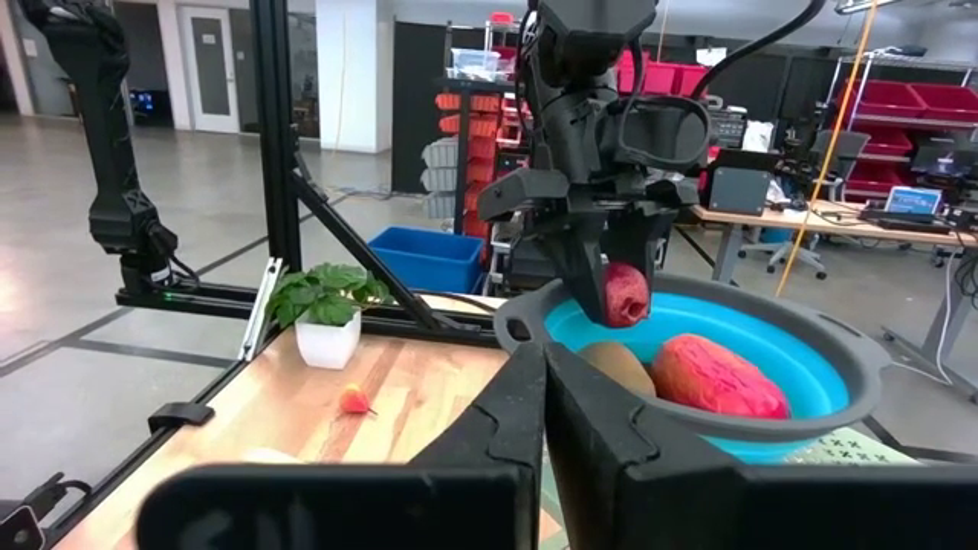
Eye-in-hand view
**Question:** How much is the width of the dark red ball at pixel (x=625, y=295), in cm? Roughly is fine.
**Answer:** Maybe 3 centimeters.

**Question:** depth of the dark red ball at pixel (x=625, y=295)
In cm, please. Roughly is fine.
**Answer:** Around 33 centimeters.

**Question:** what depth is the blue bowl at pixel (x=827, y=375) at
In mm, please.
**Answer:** Somewhere near 311 millimeters.

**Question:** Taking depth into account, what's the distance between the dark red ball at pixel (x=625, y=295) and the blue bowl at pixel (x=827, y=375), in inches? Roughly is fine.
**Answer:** Around 5 inches, point to point.

